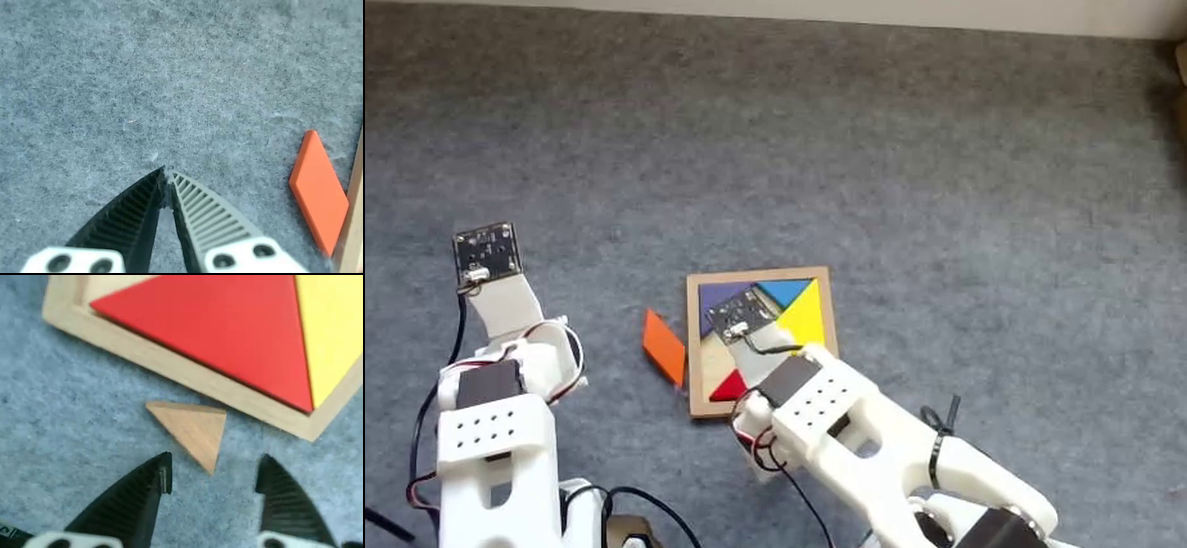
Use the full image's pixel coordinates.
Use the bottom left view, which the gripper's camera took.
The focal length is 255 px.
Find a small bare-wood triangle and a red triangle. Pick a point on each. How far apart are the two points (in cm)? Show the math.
Small bare-wood triangle: at (193, 425), depth ≈ 10.9 cm
Red triangle: at (215, 326), depth ≈ 9.1 cm
Offset across the image ≈ 3.7 cm
Depth offset = 10.9 - 9.1 = 1.8 cm
Distance = sqrt(offset across the image^2 + depth offset^2) = sqrt(3.7^2 + 1.8^2) = 4.1 cm
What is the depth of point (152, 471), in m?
0.108
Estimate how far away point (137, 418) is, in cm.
11.8
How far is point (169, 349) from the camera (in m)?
0.099
